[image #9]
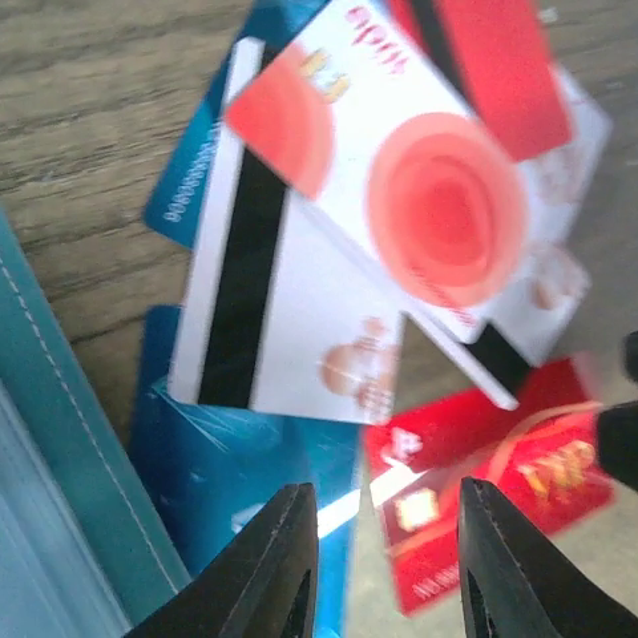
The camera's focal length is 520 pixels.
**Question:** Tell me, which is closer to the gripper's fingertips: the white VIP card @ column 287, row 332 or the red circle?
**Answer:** the white VIP card

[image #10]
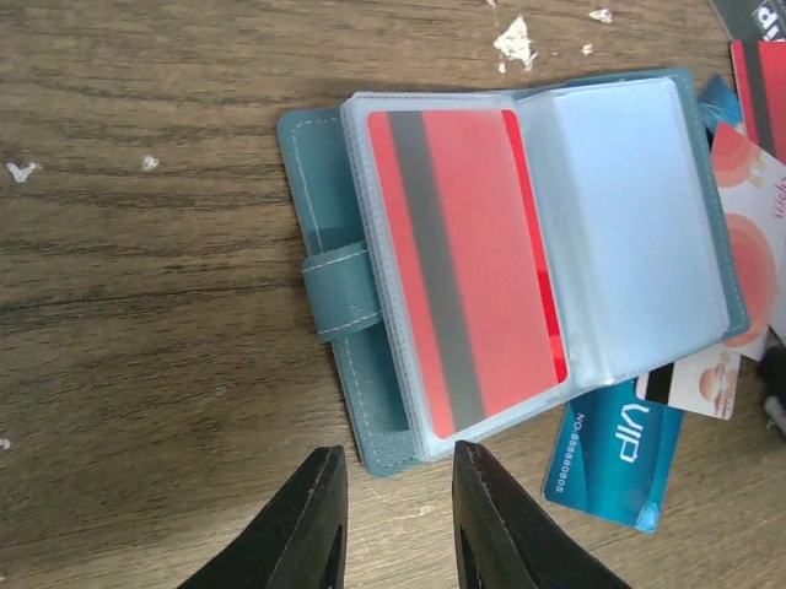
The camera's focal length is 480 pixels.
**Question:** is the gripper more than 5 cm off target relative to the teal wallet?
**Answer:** no

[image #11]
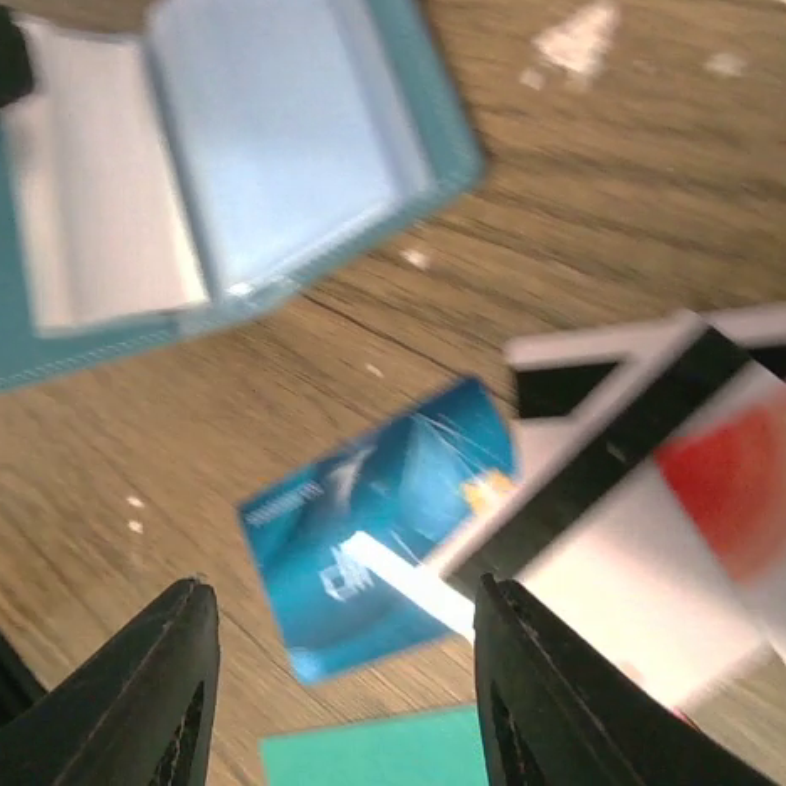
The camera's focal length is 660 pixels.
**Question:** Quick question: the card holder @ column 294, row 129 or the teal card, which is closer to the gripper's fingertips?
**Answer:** the teal card

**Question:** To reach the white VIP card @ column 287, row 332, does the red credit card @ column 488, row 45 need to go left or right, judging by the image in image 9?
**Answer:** left

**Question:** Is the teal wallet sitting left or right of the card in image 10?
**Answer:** left

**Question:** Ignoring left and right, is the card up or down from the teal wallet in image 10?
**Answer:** down

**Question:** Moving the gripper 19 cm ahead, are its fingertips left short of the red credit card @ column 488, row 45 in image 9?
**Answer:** no

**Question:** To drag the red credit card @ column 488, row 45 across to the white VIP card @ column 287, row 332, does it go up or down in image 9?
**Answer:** down

